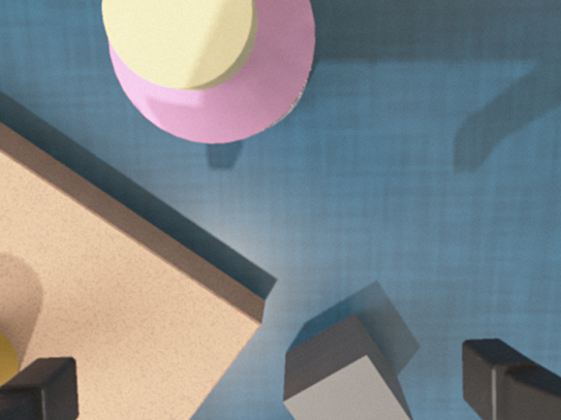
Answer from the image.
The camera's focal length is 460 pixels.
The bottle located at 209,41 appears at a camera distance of 9.2cm.
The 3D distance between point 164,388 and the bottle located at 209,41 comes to 17.1cm.
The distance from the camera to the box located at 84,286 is 20.4cm.
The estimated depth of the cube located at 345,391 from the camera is 19.4cm.
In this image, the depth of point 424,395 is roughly 23.9cm.
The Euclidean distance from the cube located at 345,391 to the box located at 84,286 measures 12.1cm.
